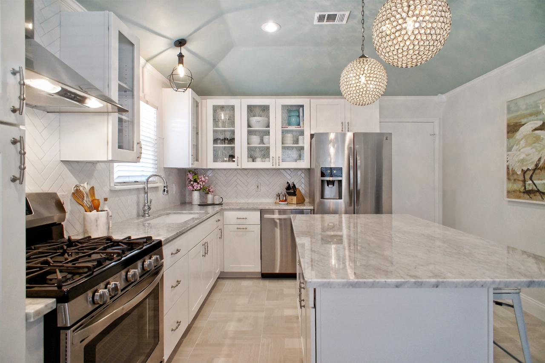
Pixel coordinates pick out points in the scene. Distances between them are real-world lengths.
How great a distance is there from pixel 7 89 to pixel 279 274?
3293mm

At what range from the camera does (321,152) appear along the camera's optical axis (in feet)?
11.3

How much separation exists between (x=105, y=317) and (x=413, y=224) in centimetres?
192

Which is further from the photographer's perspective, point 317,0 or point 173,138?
point 173,138

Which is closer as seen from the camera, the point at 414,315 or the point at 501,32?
the point at 414,315

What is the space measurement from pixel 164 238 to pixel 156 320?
0.46m

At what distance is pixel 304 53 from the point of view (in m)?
3.30

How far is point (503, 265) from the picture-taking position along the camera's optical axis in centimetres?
112

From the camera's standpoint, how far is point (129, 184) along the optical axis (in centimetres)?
259

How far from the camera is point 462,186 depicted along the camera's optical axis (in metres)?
3.65

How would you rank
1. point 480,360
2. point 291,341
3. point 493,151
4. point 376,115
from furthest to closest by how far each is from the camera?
point 376,115, point 493,151, point 291,341, point 480,360

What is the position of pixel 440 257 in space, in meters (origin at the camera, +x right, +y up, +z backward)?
(0.71, -0.32, -1.24)

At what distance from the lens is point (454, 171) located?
382 centimetres

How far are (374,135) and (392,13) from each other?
2.28 meters

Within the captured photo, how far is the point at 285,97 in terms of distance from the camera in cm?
385

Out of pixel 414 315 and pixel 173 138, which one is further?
pixel 173 138

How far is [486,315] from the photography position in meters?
1.07

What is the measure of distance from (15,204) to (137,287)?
2.52 ft

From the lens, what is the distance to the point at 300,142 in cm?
384

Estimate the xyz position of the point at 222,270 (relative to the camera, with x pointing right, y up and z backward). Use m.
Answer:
(-0.63, -1.11, -3.63)

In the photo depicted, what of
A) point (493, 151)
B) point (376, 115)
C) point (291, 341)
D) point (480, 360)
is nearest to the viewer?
point (480, 360)

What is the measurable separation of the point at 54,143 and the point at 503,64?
13.0 feet

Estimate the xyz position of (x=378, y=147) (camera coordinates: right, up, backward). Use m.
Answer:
(1.25, 0.41, -3.45)
